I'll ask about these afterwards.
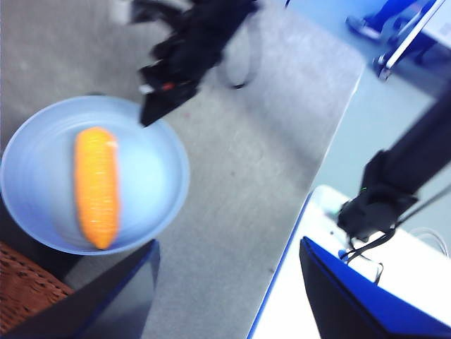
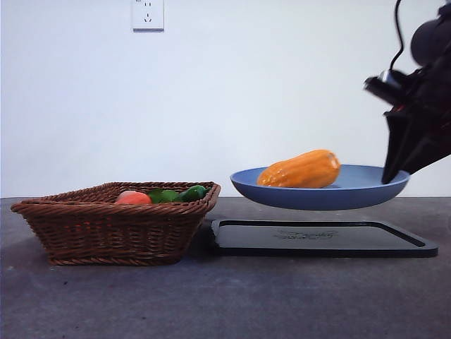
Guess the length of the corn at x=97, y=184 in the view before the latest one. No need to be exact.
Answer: It measures roughly 7 inches.
